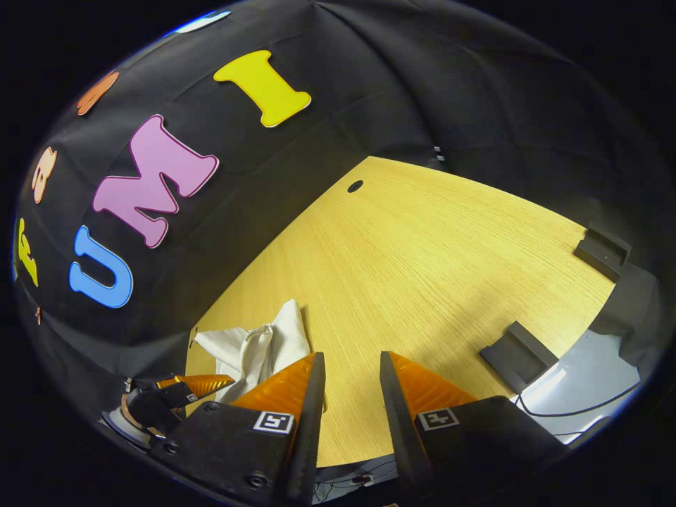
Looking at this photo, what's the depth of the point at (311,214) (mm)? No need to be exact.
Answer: 764 mm
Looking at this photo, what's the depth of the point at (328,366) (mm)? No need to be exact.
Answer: 314 mm
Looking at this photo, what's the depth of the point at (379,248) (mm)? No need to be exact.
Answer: 427 mm
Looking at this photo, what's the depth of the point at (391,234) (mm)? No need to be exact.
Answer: 433 mm
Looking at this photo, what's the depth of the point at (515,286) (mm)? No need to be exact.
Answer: 206 mm
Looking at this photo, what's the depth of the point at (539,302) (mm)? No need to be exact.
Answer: 171 mm
